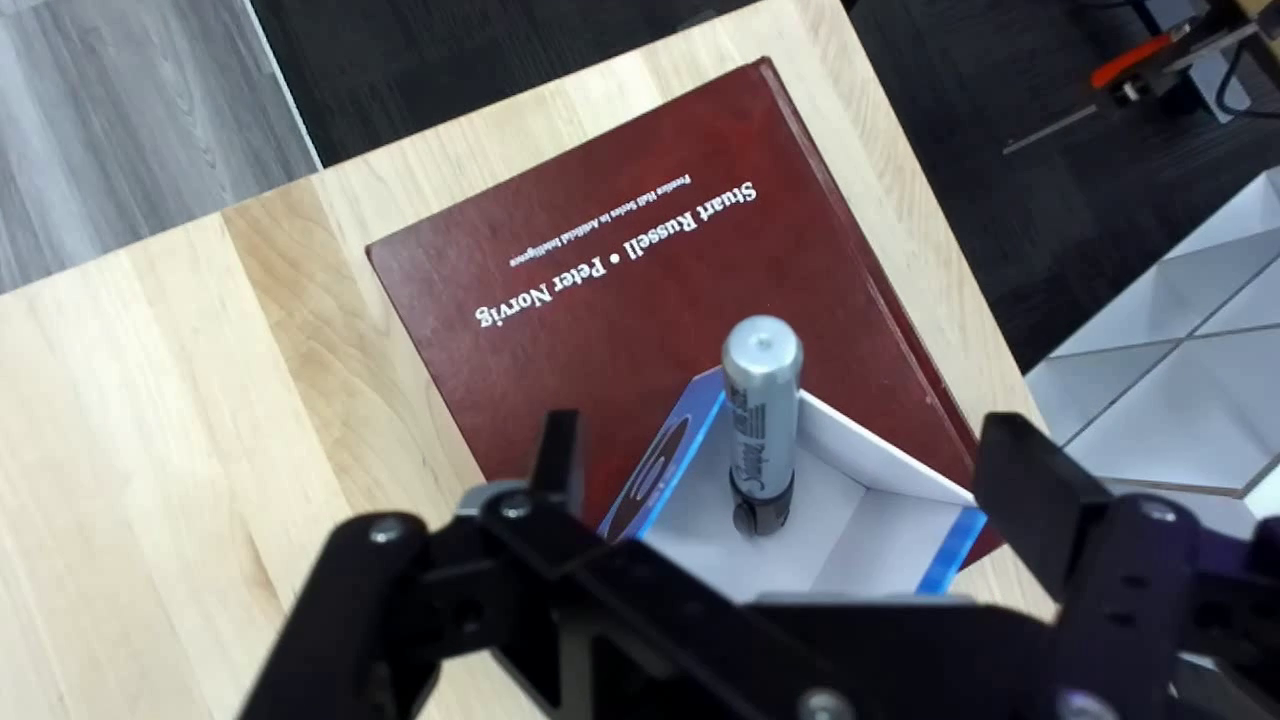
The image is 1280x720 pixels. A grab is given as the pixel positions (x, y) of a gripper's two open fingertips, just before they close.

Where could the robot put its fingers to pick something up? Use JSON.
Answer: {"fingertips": [[662, 436], [835, 334]]}

